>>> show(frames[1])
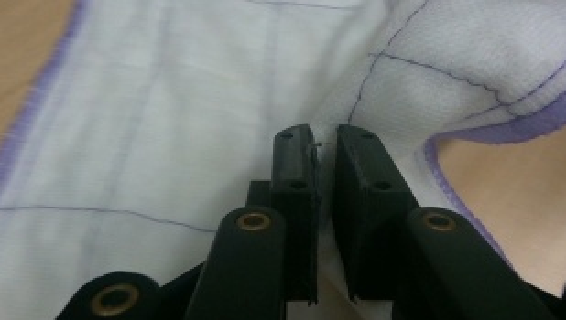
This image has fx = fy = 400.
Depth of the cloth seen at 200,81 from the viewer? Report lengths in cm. 15.0 centimeters or so.
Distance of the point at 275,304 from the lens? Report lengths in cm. About 5.4 centimeters from the camera.
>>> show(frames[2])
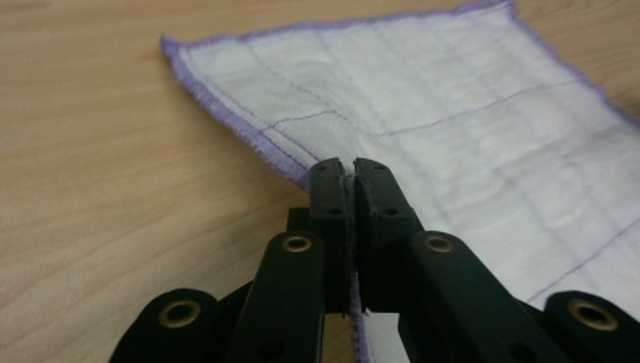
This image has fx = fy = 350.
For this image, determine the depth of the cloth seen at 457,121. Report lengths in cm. Looks like 19.8 centimeters.
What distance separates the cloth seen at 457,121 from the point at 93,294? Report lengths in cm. Best guess: 18.7 centimeters.
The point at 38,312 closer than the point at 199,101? yes
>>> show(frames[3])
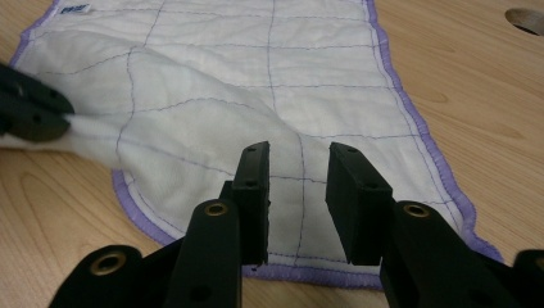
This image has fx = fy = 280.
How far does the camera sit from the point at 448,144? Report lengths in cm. Estimated at 17.8 centimeters.
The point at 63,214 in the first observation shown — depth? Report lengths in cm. 13.0 centimeters or so.
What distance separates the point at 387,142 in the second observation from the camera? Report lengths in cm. 17.8 centimeters or so.
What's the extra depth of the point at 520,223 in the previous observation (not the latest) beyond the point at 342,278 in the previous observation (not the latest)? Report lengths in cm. 8.8 centimeters behind.
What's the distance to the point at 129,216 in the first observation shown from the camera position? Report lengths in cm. Roughly 12.9 centimeters.
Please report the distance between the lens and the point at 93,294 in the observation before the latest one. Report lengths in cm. That's 11.2 centimeters.
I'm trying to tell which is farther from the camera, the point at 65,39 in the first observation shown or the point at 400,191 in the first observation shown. It would be the point at 65,39 in the first observation shown.
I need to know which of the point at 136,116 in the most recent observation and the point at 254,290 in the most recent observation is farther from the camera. I think the point at 136,116 in the most recent observation.
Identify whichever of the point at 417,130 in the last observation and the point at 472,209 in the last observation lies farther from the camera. The point at 417,130 in the last observation is the farther one.
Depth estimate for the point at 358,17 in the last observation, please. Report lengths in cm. Around 25.0 centimeters.
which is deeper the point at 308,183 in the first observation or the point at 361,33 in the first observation The point at 361,33 in the first observation.
